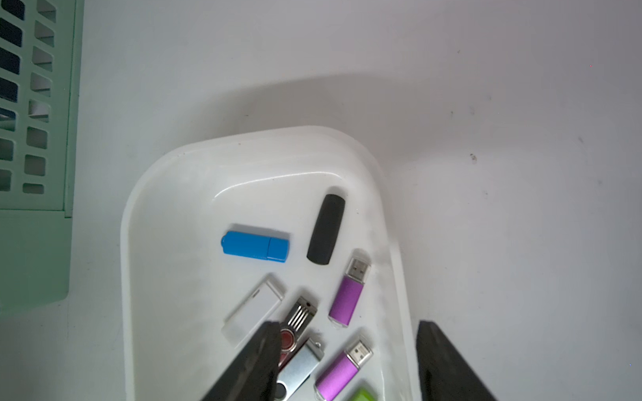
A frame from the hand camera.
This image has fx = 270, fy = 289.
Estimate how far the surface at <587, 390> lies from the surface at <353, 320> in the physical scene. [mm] roughly 185 millimeters
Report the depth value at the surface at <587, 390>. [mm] Looks like 194 millimeters.
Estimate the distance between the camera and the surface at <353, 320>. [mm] That's 214 millimeters.
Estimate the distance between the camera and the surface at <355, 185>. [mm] Roughly 219 millimeters.
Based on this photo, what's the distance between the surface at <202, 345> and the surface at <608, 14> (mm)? It comes to 437 millimeters.
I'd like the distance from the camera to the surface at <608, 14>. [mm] Maybe 209 millimeters.
